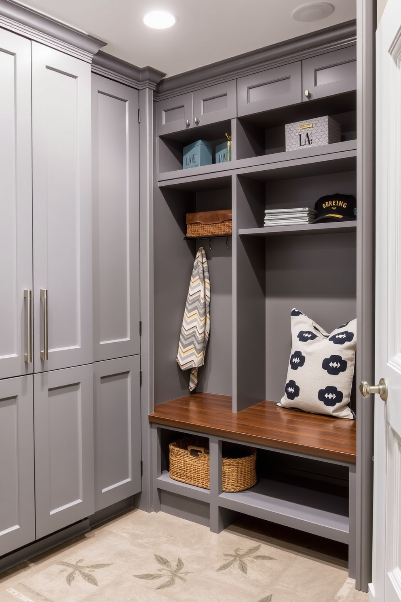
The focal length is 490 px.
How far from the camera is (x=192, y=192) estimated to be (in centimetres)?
331

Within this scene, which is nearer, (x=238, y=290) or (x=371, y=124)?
(x=371, y=124)

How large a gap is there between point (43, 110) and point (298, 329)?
5.66 ft

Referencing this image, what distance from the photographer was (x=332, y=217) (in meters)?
2.55

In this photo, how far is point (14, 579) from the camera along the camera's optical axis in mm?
2225

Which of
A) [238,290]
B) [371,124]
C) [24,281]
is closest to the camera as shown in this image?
[371,124]

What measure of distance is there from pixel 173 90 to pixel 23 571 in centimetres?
268

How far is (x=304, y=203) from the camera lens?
2.89 metres

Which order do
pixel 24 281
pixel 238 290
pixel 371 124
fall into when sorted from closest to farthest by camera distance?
pixel 371 124 < pixel 24 281 < pixel 238 290

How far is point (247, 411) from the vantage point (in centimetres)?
282

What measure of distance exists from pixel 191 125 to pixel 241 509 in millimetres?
2153

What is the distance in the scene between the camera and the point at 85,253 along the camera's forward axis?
8.39 ft

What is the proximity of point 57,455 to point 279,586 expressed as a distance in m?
1.20

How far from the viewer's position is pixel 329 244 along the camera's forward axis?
280 centimetres

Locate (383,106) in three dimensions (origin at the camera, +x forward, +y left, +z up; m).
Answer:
(1.46, -0.54, 0.58)

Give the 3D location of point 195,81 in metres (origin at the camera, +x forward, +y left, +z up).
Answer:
(2.87, 0.03, 1.27)

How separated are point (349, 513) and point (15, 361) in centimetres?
165

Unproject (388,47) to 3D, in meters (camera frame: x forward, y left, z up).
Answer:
(1.36, -0.52, 0.70)

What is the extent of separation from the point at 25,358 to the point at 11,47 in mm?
1397

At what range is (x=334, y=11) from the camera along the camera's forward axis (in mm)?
2230

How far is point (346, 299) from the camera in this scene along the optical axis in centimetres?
276

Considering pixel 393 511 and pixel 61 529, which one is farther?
pixel 61 529

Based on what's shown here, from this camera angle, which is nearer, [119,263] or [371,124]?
[371,124]
